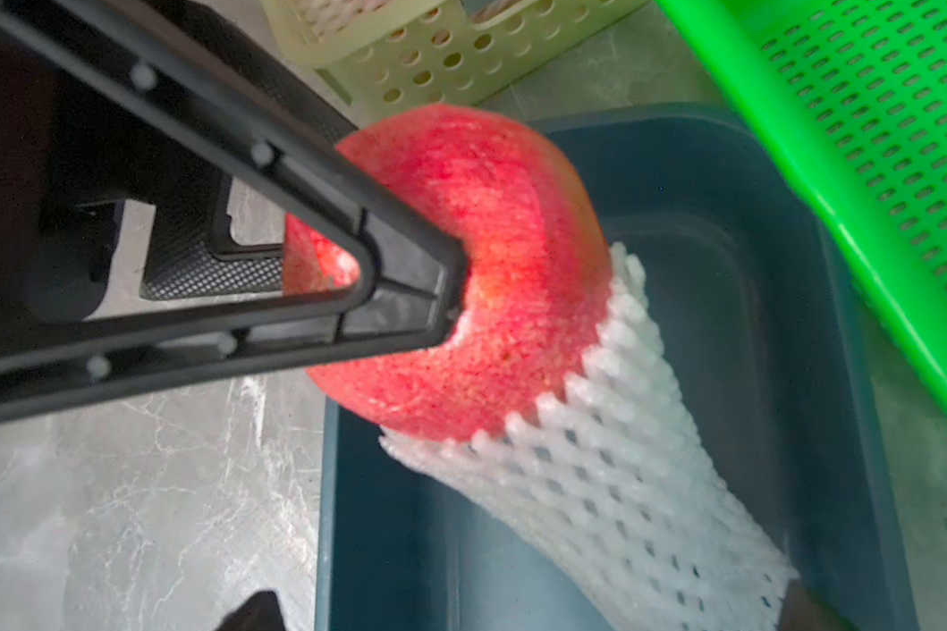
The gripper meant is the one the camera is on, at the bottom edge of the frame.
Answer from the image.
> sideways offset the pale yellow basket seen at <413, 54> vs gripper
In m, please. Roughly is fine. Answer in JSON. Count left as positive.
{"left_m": 0.05}
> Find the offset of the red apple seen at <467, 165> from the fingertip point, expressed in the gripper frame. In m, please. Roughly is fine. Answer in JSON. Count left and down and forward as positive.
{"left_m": 0.01, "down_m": -0.06, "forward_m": 0.04}
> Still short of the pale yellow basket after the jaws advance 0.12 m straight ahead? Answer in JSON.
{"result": true}
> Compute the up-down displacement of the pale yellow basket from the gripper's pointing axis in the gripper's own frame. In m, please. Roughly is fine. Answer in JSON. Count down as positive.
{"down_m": -0.06}
